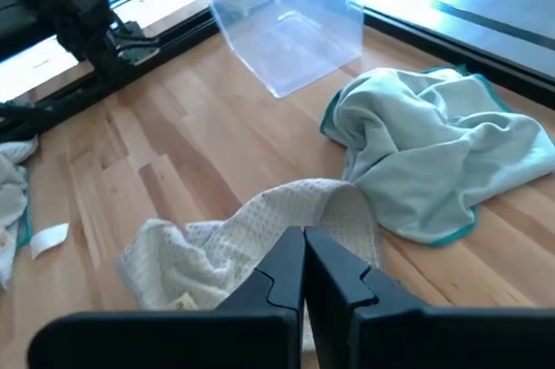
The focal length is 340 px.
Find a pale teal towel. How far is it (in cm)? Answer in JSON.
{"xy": [444, 150], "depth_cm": 28.4}
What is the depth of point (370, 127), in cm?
31.4
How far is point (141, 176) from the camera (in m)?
0.44
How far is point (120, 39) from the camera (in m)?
0.60
